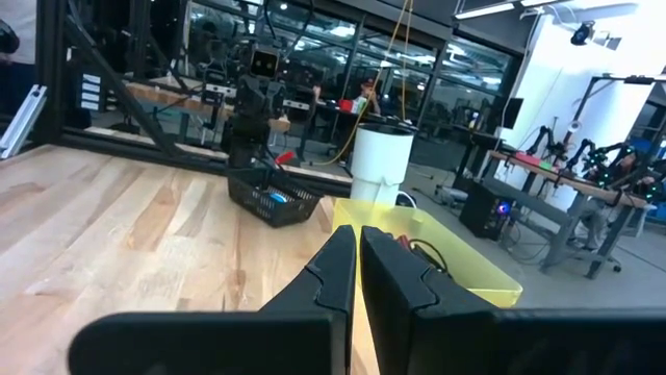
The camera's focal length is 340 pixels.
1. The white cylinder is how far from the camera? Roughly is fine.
59 centimeters
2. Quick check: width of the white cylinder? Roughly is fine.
10 centimeters
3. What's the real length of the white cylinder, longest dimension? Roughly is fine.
15 centimeters
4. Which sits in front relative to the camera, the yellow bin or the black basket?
The yellow bin
